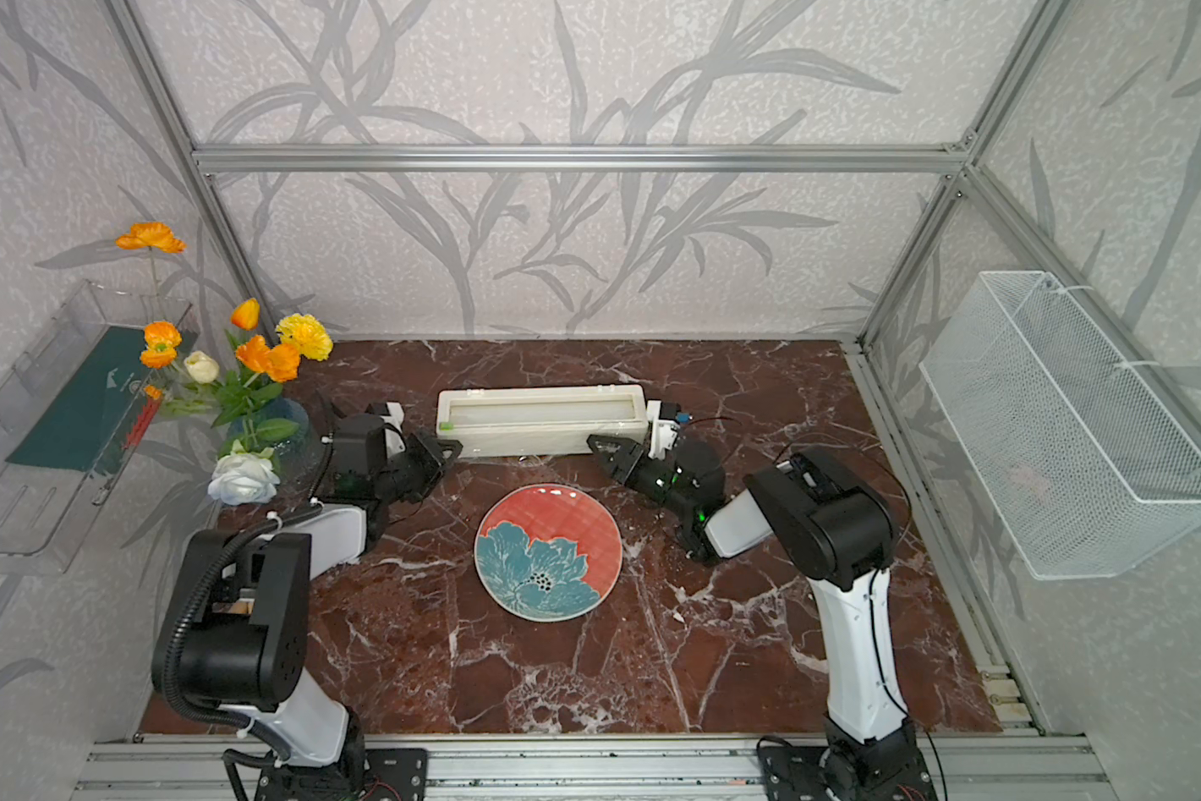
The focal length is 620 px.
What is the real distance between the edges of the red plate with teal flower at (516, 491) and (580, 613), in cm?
20.8
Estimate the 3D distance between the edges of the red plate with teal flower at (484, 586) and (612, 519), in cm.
21.7
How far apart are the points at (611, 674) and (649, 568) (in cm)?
16.3
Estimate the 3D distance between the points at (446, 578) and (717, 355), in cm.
65.8
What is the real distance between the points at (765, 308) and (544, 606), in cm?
72.9
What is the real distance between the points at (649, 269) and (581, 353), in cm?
20.4
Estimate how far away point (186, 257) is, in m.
0.981
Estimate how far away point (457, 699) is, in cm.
81.5
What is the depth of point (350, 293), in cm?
118.7
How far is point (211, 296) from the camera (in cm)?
105.3
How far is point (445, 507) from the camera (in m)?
1.000
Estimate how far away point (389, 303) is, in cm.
120.6
